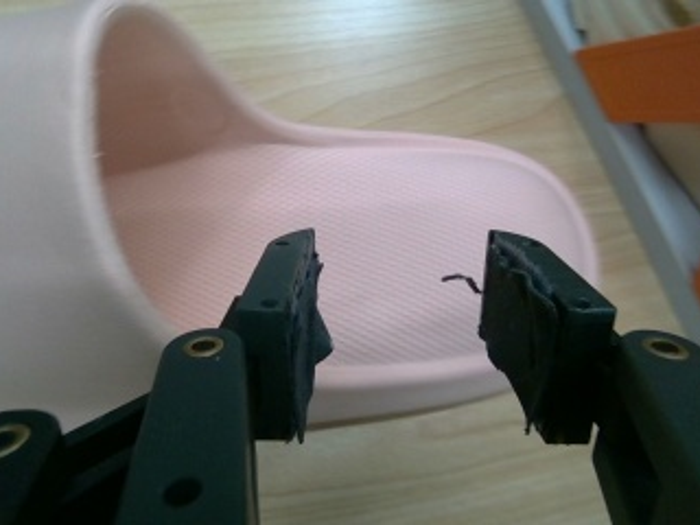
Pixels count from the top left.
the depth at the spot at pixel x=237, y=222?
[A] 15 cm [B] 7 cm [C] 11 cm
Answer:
A
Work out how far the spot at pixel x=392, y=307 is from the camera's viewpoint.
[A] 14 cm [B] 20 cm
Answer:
A
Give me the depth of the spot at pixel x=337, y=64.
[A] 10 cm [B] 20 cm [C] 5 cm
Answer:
B
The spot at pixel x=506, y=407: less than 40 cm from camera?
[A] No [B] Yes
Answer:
B
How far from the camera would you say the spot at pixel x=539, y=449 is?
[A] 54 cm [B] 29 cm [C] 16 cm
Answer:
C
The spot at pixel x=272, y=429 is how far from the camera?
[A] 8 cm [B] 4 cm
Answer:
A
